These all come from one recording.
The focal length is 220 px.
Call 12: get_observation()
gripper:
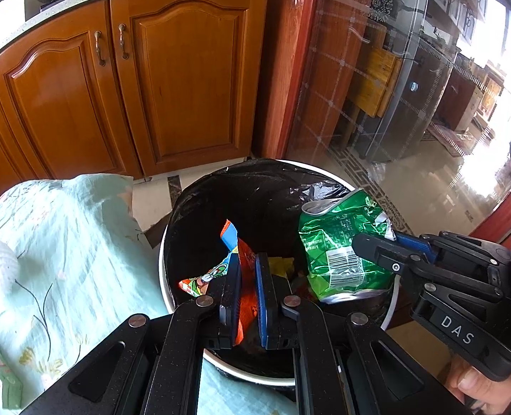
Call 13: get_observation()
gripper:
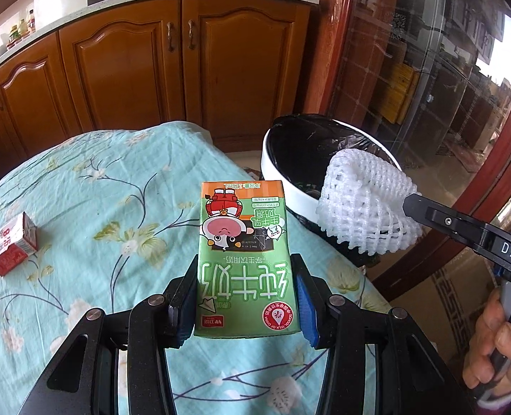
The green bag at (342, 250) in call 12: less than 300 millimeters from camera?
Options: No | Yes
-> Yes
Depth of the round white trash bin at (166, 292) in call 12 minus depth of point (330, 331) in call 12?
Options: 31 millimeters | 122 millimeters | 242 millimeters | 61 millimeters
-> 61 millimeters
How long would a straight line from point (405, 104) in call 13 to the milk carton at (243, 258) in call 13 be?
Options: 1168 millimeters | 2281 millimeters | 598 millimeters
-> 1168 millimeters
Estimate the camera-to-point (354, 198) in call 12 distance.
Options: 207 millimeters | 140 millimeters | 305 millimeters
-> 140 millimeters
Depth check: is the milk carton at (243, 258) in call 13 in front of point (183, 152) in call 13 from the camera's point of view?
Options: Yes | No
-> Yes
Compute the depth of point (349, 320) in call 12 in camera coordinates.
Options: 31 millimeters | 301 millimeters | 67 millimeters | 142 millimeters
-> 67 millimeters
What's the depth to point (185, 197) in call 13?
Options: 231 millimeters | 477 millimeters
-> 231 millimeters
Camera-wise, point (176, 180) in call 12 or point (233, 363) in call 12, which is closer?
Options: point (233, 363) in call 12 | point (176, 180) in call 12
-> point (233, 363) in call 12
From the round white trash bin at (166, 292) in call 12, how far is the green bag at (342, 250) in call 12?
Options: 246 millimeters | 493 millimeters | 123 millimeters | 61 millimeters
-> 123 millimeters
